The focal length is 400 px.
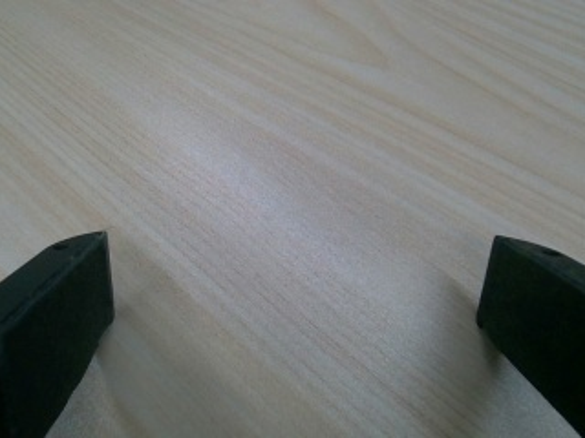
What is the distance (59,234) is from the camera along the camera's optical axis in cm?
10.4

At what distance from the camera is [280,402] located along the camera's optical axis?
90 millimetres

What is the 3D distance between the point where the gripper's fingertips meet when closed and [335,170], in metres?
0.027

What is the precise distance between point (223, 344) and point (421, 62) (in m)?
0.117

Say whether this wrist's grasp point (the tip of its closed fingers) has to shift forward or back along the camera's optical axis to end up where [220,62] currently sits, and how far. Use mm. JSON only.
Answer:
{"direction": "forward", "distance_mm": 26}

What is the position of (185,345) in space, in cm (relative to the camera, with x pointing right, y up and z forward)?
(-2.6, -3.1, 9.4)

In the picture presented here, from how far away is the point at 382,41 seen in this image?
150 millimetres

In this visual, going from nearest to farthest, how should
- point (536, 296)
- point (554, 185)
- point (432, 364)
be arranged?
point (536, 296)
point (432, 364)
point (554, 185)

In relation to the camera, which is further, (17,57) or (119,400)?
(17,57)

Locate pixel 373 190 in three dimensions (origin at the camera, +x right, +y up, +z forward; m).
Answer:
(0.023, 0.008, 0.119)

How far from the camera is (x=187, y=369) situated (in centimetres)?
9.1

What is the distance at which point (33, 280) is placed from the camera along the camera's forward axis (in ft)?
0.185

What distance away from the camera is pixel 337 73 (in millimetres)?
140

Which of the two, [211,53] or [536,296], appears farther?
[211,53]

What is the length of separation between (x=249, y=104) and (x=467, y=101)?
0.073 m

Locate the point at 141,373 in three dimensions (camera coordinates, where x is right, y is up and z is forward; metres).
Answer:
(-0.035, -0.036, 0.090)

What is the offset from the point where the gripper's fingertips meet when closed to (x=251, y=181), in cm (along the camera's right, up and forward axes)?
(-1.0, 1.8, 0.4)

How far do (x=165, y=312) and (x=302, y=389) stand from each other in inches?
1.49

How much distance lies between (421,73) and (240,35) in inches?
2.62

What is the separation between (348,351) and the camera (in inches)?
3.80

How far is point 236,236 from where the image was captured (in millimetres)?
108

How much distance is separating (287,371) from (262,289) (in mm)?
21

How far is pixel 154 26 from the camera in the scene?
0.146m

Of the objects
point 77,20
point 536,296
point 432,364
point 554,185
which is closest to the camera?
point 536,296

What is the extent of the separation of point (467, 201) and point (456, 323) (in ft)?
0.121

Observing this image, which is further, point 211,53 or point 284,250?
point 211,53

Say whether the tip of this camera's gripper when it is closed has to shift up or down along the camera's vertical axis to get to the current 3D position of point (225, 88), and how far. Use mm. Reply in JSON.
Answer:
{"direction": "up", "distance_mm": 51}
